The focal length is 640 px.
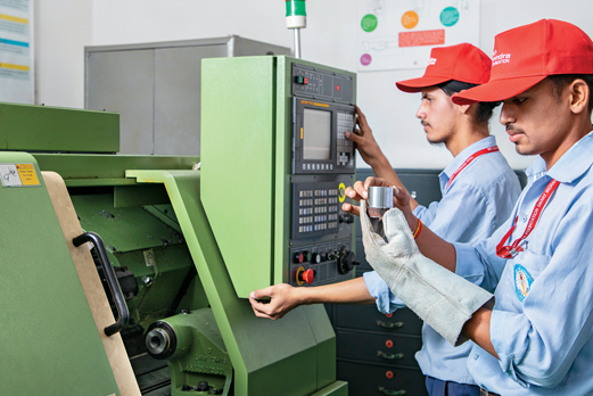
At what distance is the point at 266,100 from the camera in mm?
1620

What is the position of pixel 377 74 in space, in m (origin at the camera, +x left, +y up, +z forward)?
(-0.44, 0.68, 3.47)

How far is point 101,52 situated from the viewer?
3375mm

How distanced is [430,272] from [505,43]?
0.46m

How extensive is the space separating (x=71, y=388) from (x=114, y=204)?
718 millimetres

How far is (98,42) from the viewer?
13.7 feet

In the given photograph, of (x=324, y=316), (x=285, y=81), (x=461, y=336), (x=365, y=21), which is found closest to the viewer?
(x=461, y=336)

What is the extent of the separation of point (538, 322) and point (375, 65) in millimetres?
2612

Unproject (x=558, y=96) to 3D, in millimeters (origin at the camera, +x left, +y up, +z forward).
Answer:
(-473, 184, 1139)

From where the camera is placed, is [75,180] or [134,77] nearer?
[75,180]

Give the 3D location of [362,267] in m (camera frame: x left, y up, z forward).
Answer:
(-0.31, -0.33, 3.00)

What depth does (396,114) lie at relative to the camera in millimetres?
3434

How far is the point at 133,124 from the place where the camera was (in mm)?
3299

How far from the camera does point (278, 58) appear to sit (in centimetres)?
161

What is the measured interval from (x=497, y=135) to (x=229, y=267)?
2000 millimetres

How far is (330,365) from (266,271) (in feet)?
1.86

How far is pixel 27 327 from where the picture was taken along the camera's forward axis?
1.19 m

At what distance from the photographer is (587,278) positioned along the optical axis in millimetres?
1007

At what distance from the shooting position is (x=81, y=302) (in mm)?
1310

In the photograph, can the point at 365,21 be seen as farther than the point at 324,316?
Yes

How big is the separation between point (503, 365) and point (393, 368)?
1935 mm

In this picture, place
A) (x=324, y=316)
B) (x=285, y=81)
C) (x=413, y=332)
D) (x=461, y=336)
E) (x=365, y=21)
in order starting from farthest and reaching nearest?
(x=365, y=21), (x=413, y=332), (x=324, y=316), (x=285, y=81), (x=461, y=336)

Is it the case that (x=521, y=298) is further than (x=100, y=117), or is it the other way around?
(x=100, y=117)
